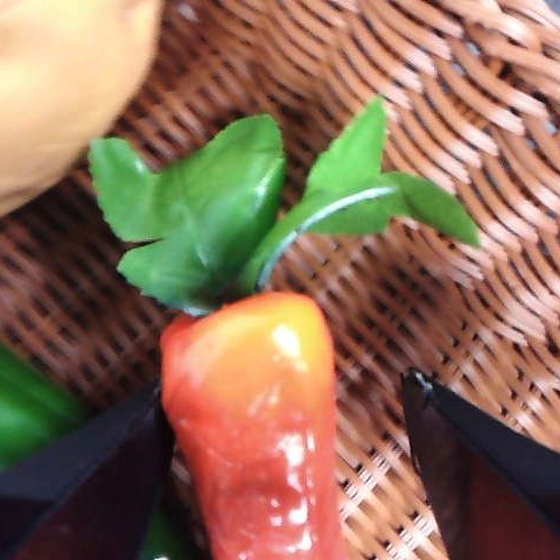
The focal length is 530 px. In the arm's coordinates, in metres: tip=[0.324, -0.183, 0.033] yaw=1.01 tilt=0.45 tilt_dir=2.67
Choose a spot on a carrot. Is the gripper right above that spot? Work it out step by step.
Carrot: at (253, 431)
Going straight down, the gripper lands at: (294, 382)
Gap right in the picture ≈ -0.005 m
Gap up in the picture ≈ -0.003 m
Picture right, in the arm's axes = (cos(yaw), sin(yaw)) = (cos(1.01), sin(1.01)) = (0.532, 0.847)
Picture up, in the arm's axes = (-sin(yaw), cos(yaw)) = (-0.847, 0.532)
Move = gap right * picture right + gap up * picture up = -0.005 * (0.532, 0.847) + (-0.003) * (-0.847, 0.532) = (0.000, -0.006) m
Target = tip + move = (0.324, -0.183) + (0.000, -0.006) = (0.324, -0.189) m
Distance to move = sqrt(0.000^2 + (-0.006)^2) = 0.006 m
Lined up (within 0.02 m)? 0.006 < 0.02, so yes
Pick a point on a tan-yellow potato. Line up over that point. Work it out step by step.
Tan-yellow potato: at (15, 93)
Going straight down, the gripper lands at: (294, 382)
Gap right in the picture ≈ -0.049 m
Gap up in the picture ≈ 0.060 m
Picture right, in the arm's axes = (cos(yaw), sin(yaw)) = (cos(1.01), sin(1.01)) = (0.532, 0.847)
Picture up, in the arm's axes = (-sin(yaw), cos(yaw)) = (-0.847, 0.532)
Move = gap right * picture right + gap up * picture up = -0.049 * (0.532, 0.847) + 0.060 * (-0.847, 0.532) = (-0.077, -0.010) m
Target = tip + move = (0.324, -0.183) + (-0.077, -0.010) = (0.247, -0.193) m
Distance to move = sqrt((-0.077)^2 + (-0.010)^2) = 0.078 m
Already lined up (within 0.02 m)? 0.078 >= 0.02, so no
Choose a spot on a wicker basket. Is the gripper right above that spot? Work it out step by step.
Wicker basket: at (516, 211)
Going straight down, the gripper lands at: (294, 382)
Gap right in the picture ≈ 0.052 m
Gap up in the picture ≈ 0.041 m
Picture right, in the arm's axes = (cos(yaw), sin(yaw)) = (cos(1.01), sin(1.01)) = (0.532, 0.847)
Picture up, in the arm's axes = (-sin(yaw), cos(yaw)) = (-0.847, 0.532)
Move = gap right * picture right + gap up * picture up = 0.052 * (0.532, 0.847) + 0.041 * (-0.847, 0.532) = (-0.007, 0.066) m
Target = tip + move = (0.324, -0.183) + (-0.007, 0.066) = (0.317, -0.117) m
Distance to move = sqrt((-0.007)^2 + 0.066^2) = 0.066 m
Lined up (within 0.02 m)? 0.066 >= 0.02, so no
